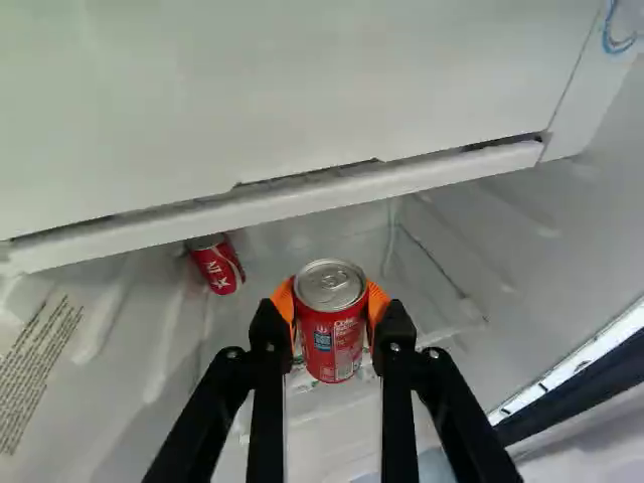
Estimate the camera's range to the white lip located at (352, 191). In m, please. Somewhere near 0.150 m.
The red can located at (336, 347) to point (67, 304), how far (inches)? ~7.4 in
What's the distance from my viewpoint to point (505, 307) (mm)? That's 297 mm.
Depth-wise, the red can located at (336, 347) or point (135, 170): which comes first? Should be point (135, 170).
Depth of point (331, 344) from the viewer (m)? Approximately 0.163 m.
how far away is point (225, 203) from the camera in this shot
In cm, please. 13.1 cm.
